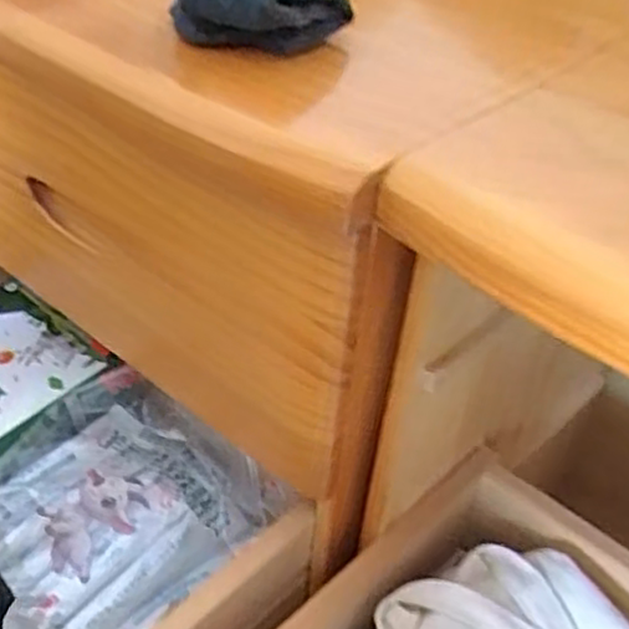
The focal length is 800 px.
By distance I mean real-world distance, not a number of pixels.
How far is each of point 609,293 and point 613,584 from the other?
0.280m

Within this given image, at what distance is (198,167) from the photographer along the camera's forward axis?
0.365m

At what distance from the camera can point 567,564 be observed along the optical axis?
46.6 cm

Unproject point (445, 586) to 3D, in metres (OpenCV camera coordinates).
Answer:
(0.075, 0.157, 0.452)

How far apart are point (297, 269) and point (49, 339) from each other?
34.2cm

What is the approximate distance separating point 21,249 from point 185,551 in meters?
0.237

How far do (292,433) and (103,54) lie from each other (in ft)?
0.688

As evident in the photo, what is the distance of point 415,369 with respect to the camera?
0.390m

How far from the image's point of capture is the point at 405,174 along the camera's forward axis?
30.6 cm

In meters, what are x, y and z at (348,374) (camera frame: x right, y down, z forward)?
(0.016, 0.031, 0.393)

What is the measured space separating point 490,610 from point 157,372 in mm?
243

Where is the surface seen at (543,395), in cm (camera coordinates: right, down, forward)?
(16.3, 6.1, 58.5)

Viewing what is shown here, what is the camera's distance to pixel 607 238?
0.282 meters

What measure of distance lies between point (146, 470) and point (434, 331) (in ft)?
0.853

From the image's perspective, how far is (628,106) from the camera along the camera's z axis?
1.178ft

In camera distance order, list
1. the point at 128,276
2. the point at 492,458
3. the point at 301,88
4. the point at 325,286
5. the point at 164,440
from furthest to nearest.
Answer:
the point at 164,440
the point at 492,458
the point at 128,276
the point at 301,88
the point at 325,286

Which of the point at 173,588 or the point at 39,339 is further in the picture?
the point at 39,339

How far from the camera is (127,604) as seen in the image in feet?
1.600

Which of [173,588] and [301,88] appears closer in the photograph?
[301,88]

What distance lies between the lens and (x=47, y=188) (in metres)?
0.494

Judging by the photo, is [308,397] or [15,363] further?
[15,363]

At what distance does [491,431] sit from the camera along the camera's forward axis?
54.2cm

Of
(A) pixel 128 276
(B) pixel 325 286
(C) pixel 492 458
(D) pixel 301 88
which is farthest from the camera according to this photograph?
(C) pixel 492 458
